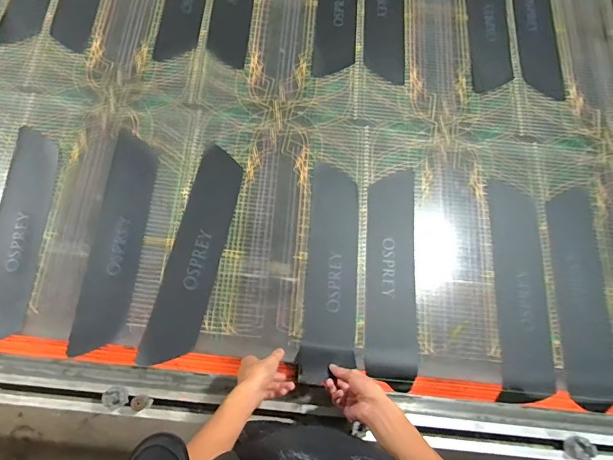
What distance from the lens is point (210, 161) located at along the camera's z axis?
0.879 m

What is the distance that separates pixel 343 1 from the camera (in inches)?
41.45

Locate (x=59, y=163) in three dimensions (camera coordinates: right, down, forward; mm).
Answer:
(-543, -146, 832)

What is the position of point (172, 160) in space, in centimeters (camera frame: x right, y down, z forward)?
(-30.0, -15.5, 86.7)

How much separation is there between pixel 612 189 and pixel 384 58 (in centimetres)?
65.3

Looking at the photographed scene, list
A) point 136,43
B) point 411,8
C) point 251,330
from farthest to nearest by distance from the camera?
point 411,8, point 136,43, point 251,330

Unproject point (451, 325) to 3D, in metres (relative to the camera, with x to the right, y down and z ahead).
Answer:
(0.298, 0.199, 0.862)

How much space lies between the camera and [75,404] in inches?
26.92

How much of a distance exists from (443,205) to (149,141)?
2.240 ft

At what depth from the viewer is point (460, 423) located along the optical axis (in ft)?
2.591

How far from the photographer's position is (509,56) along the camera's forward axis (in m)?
1.093

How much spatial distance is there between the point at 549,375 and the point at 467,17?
891 mm

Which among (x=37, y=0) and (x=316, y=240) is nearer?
(x=316, y=240)

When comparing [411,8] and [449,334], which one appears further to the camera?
[411,8]

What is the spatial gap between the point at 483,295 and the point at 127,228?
2.539 ft

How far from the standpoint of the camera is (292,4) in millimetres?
1032

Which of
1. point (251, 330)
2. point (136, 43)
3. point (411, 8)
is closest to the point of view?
point (251, 330)

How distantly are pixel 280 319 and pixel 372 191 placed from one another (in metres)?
0.347

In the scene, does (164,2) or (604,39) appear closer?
(164,2)

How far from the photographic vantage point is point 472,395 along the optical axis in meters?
0.854

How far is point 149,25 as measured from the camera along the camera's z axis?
3.154 feet

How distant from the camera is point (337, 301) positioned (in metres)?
0.831

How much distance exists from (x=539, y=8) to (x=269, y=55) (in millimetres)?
763
